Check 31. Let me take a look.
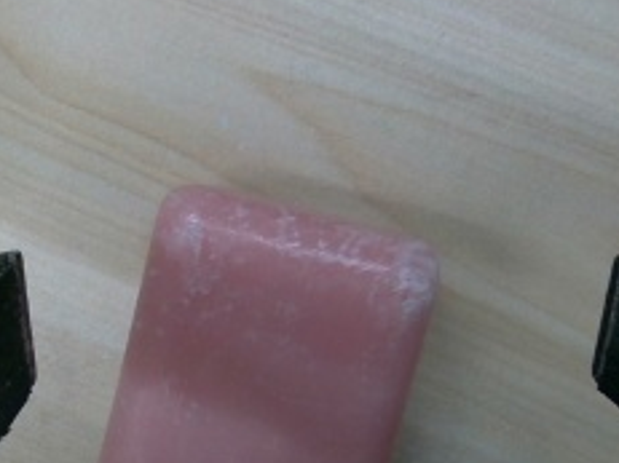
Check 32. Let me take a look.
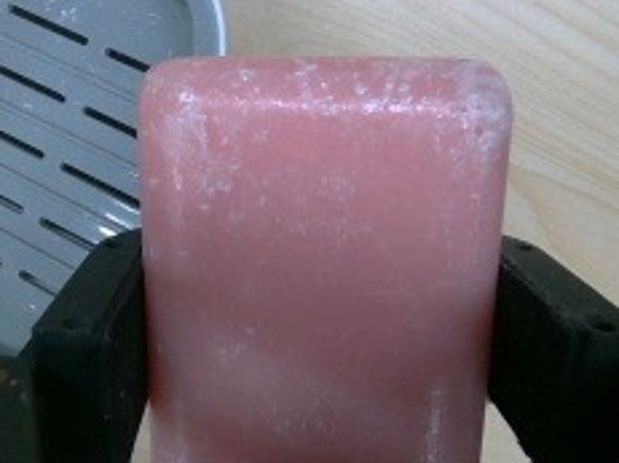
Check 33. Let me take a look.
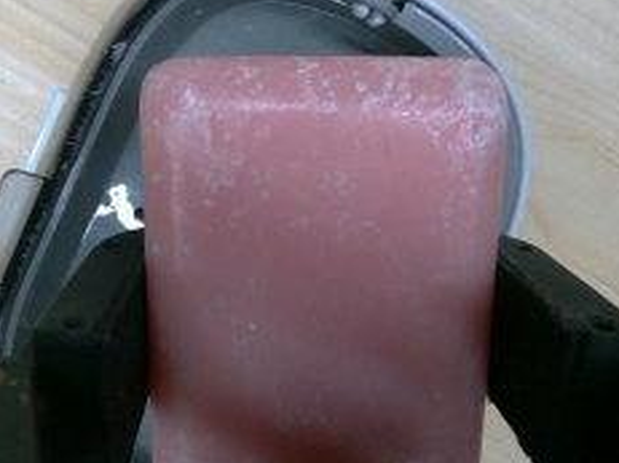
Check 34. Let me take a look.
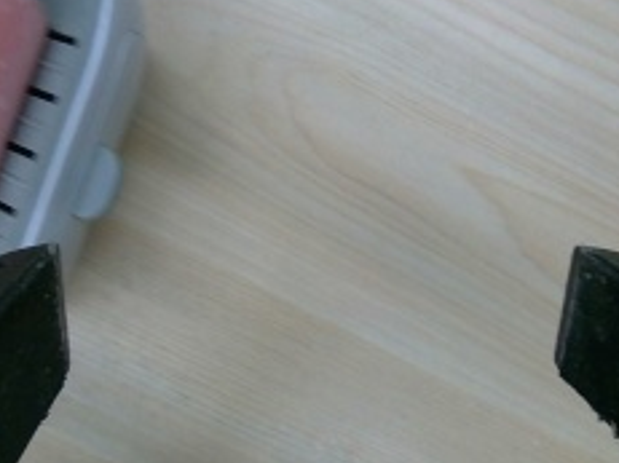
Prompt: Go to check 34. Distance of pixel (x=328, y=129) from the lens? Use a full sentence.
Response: Pixel (x=328, y=129) appears at a camera distance of 20.4cm.

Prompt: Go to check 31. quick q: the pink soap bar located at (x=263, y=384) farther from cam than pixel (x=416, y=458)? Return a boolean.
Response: false

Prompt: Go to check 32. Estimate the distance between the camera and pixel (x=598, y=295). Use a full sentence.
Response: The depth at pixel (x=598, y=295) is 8.0cm.

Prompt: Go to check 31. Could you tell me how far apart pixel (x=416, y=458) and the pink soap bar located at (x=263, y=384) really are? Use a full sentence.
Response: The segment joining pixel (x=416, y=458) and the pink soap bar located at (x=263, y=384) has a length of 5.0cm.

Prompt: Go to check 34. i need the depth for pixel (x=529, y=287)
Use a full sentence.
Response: The z-distance from the camera to pixel (x=529, y=287) is 21.4cm.

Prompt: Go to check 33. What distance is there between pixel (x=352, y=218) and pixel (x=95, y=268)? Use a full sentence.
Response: A straight line from pixel (x=352, y=218) to pixel (x=95, y=268) would be 3.7cm long.

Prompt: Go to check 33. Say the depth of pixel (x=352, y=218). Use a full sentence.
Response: Seen from the camera, pixel (x=352, y=218) lies at a depth of 7.5cm.

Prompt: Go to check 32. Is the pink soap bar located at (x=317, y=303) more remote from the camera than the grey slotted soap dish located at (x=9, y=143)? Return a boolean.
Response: false

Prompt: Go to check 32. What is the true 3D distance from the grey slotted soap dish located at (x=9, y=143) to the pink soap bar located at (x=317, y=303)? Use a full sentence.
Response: The distance of the grey slotted soap dish located at (x=9, y=143) from the pink soap bar located at (x=317, y=303) is about 11.7cm.

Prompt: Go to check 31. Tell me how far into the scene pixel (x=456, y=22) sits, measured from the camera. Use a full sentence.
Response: From where the picture was taken, pixel (x=456, y=22) is about 13.1cm away.

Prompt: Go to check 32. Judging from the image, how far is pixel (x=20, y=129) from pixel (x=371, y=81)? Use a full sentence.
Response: The estimated distance from pixel (x=371, y=81) to pixel (x=20, y=129) is 11.6cm.

